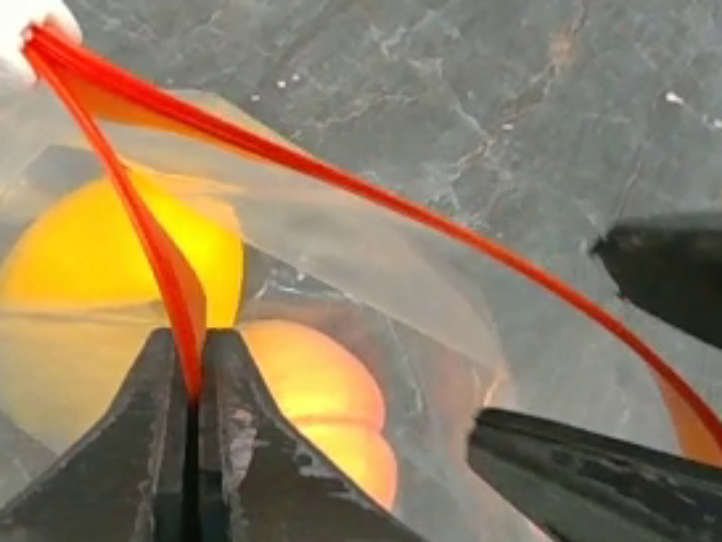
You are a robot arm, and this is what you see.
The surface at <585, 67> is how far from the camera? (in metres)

Its depth is about 0.486m.

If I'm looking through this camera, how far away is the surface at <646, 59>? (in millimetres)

It's about 497mm away.

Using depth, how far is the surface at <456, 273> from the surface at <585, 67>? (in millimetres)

That's roughly 123mm.

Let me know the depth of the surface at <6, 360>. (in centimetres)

The camera is 35.5cm from the surface at <6, 360>.

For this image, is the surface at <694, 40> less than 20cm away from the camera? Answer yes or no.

No

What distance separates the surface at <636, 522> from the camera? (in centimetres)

Maybe 11.4cm.

